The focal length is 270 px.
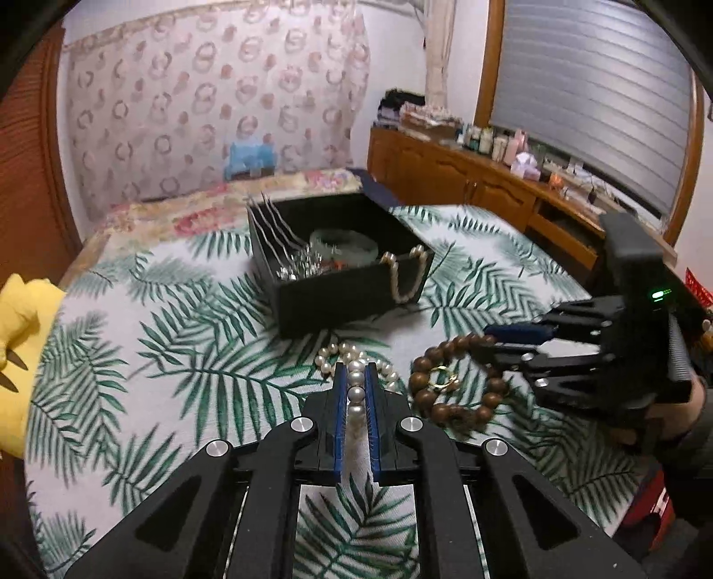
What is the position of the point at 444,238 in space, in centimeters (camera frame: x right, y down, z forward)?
(11.7, -8.7, 34.5)

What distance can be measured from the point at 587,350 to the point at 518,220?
113.9cm

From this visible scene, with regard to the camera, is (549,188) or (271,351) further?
(549,188)

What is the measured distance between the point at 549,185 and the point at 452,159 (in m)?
0.59

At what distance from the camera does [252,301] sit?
22.8 centimetres

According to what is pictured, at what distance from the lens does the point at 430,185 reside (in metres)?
1.60

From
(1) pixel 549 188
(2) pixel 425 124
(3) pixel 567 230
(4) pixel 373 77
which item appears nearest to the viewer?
(3) pixel 567 230

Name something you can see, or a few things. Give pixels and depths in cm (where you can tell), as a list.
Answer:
- palm-leaf printed tablecloth [178, 356]: 17.6 cm
- pale green bangle [343, 243]
- white pearl strand [355, 379]

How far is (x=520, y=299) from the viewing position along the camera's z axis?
27.1 cm

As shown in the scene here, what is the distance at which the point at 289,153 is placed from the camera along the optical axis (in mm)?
1810

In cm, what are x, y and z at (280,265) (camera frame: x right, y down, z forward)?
(-6.6, -3.3, 23.3)

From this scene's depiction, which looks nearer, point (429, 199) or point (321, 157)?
point (429, 199)

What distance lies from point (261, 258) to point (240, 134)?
1.96 m

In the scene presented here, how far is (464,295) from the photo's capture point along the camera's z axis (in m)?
0.26

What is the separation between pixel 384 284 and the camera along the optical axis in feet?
0.68

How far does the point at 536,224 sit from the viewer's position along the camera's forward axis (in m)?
1.04

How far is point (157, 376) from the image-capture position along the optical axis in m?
0.16

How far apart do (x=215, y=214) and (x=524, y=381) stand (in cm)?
114.1
